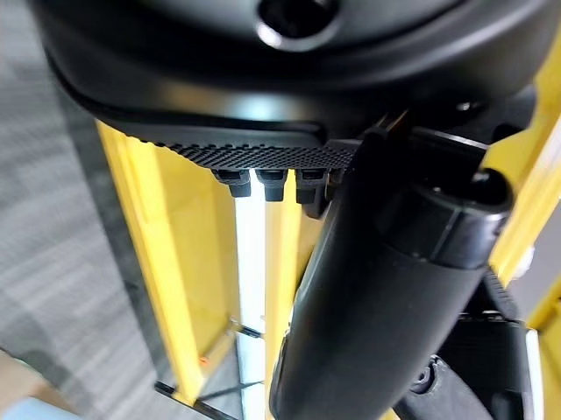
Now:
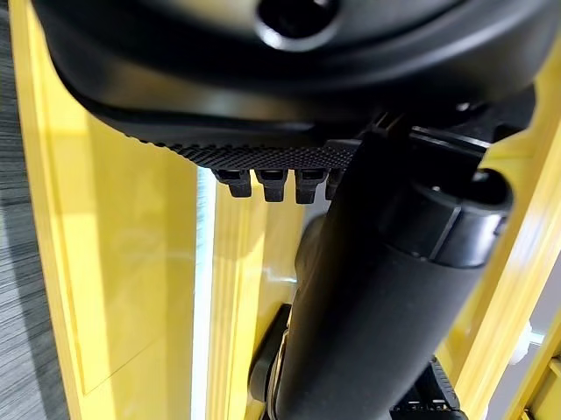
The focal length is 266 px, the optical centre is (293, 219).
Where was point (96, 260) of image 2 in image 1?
hidden
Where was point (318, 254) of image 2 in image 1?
on the gripper
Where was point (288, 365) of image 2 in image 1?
on the gripper
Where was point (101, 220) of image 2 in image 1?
hidden
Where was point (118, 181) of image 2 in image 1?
out of view
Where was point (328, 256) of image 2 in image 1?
on the gripper
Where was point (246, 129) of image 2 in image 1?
on the gripper
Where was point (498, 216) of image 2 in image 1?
on the gripper
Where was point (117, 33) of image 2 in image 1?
on the gripper
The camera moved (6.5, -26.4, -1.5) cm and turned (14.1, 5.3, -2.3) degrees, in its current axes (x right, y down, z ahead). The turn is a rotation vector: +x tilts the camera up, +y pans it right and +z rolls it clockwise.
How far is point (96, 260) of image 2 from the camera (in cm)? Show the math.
Same point in image 1: hidden, so can't triangulate
Depth by eye ~ 60.2 cm
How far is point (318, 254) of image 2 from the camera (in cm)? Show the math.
Same point in image 1: it moves with the camera, so can't triangulate
Depth by eye ~ 6.2 cm
